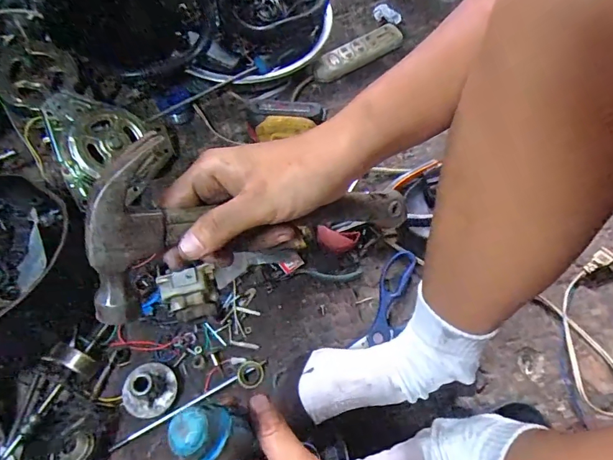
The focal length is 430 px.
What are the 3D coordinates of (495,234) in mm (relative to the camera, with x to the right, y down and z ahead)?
(124, 3, 279)

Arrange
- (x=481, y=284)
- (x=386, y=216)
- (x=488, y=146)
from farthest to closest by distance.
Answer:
1. (x=386, y=216)
2. (x=481, y=284)
3. (x=488, y=146)

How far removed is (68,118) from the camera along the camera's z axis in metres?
0.557

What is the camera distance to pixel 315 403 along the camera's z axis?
414 millimetres

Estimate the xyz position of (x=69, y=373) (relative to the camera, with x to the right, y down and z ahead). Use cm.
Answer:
(-26.4, 16.0, 47.5)

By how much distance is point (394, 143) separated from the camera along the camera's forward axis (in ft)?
0.908

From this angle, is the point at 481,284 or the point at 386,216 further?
the point at 386,216

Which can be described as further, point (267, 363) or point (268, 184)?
point (267, 363)

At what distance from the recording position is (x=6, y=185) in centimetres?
49.7

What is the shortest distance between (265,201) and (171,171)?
44.3 cm

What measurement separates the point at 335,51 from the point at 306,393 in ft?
1.832

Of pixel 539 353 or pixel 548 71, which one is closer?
pixel 548 71

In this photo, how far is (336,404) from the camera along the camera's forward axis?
0.415 meters

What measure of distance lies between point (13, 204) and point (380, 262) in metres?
0.453

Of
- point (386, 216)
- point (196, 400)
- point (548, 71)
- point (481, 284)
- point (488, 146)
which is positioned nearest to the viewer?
point (548, 71)

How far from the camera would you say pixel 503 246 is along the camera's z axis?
28.0 cm

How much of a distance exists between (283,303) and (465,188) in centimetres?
32.5

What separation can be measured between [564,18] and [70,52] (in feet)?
2.082

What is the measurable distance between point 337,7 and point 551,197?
683 mm

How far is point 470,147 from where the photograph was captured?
26.8 cm

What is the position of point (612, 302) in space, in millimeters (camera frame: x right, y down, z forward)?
(400, 95, 556)

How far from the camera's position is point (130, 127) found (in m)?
0.585

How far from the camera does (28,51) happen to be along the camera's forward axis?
2.039ft
